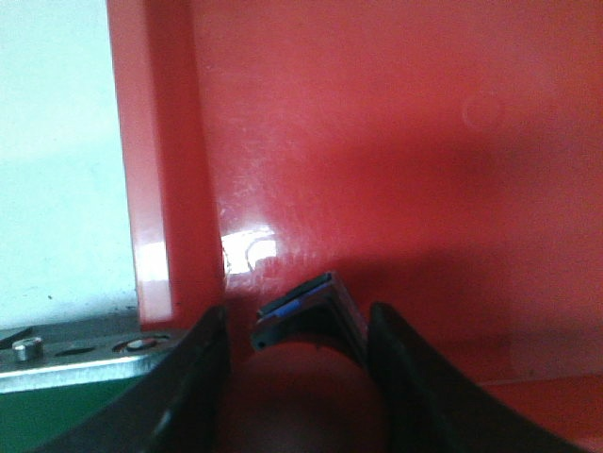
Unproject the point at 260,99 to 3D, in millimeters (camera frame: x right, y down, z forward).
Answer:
(-16, -48, 194)

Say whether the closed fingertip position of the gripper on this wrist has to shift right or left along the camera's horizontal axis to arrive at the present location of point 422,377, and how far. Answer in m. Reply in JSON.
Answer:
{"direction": "right", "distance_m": 0.019}

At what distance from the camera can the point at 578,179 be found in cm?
19.1

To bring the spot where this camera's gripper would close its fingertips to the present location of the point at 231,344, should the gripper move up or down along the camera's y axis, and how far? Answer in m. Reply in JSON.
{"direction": "down", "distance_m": 0.020}

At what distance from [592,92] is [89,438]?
21.2 centimetres

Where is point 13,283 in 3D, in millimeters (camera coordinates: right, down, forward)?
(-118, 28, 194)

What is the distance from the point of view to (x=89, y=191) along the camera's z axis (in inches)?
7.72

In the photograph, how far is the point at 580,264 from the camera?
19.0cm

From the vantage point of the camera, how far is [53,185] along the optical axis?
19.7 cm

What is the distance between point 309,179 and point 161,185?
0.06 metres

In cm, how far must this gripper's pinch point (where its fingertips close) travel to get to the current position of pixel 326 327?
0.6

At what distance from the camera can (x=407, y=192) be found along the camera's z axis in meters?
0.19

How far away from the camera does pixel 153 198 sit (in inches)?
6.33

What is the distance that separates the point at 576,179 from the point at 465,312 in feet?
0.23

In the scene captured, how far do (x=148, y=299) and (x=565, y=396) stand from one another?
0.509 feet

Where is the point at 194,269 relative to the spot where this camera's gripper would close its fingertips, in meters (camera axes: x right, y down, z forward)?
(-0.041, -0.012, 0.055)

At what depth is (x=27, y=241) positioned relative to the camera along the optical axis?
0.20 m

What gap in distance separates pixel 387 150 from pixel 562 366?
110mm

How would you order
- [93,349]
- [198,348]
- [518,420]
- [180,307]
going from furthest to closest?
1. [180,307]
2. [93,349]
3. [198,348]
4. [518,420]

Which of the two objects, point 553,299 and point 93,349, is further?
point 553,299

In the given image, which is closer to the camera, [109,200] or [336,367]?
[336,367]

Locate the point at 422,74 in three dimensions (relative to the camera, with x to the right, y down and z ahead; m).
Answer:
(0.051, -0.058, 0.193)

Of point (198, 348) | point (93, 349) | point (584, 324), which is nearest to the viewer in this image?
point (198, 348)

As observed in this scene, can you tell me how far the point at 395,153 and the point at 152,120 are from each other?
9.6cm

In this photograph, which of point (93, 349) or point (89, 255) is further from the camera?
point (89, 255)

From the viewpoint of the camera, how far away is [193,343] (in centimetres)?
9.5

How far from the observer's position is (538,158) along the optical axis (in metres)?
0.19
